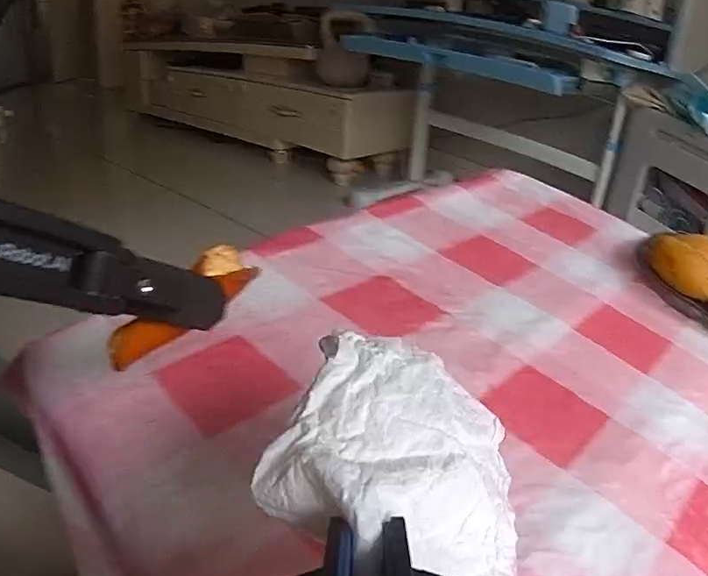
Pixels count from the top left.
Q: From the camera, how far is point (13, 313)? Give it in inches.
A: That's 42.5 inches.
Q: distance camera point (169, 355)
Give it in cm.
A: About 26.5 centimeters from the camera.
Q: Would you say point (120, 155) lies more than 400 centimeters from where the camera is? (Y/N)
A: N
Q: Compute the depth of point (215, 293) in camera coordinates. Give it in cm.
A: It's 18.4 centimeters away.
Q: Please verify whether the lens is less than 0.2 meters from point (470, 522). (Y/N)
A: Y
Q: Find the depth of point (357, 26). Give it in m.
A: It's about 1.501 meters away.
